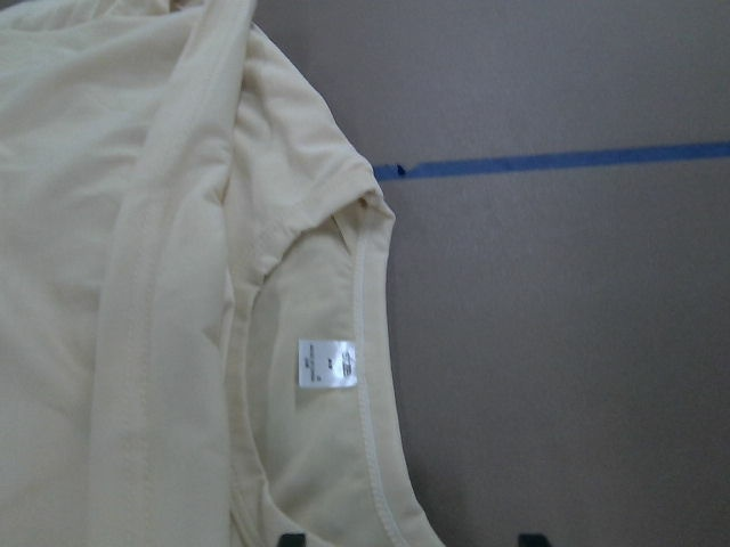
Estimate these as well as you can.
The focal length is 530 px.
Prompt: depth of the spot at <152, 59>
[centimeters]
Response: 31.3 centimetres.

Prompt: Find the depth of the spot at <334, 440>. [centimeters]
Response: 21.6 centimetres.

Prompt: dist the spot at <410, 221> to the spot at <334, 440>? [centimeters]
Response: 11.4 centimetres.

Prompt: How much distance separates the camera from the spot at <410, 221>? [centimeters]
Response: 26.9 centimetres.

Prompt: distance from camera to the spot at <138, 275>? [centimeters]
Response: 24.6 centimetres.

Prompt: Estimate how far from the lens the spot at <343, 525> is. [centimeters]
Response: 20.4 centimetres.

